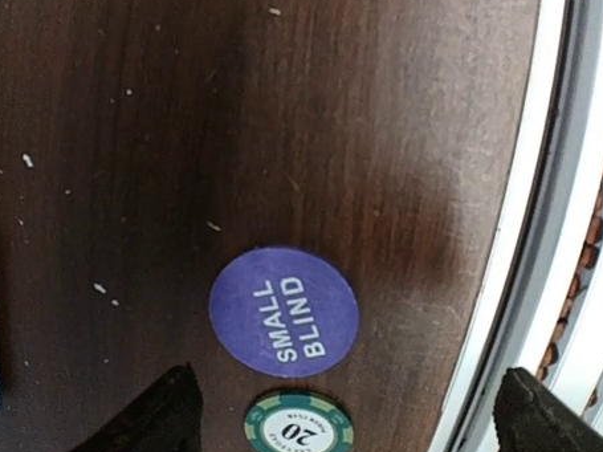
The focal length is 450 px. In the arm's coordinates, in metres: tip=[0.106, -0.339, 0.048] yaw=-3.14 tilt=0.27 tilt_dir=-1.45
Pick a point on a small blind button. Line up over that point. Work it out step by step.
Small blind button: pixel (284, 310)
Spot straight below the gripper: (351, 319)
Gap right in the picture ≈ -0.021 m
Gap up in the picture ≈ 0.002 m
Picture right, in the arm's axes = (cos(yaw), sin(yaw)) = (cos(-3.14), sin(-3.14)) = (-1.000, -0.002)
Picture up, in the arm's axes = (-sin(yaw), cos(yaw)) = (0.002, -1.000)
Move = gap right × picture right + gap up × picture up = -0.021 × (-1.000, -0.002) + 0.002 × (0.002, -1.000) = (0.021, -0.002) m
Goal = tip + move = (0.106, -0.339) + (0.021, -0.002) = (0.127, -0.341) m
Length of the move = √(0.021² + (-0.002)²) = 0.021 m
Lined up to begin with (within 0.02 m)? 0.021 ≥ 0.02, so no
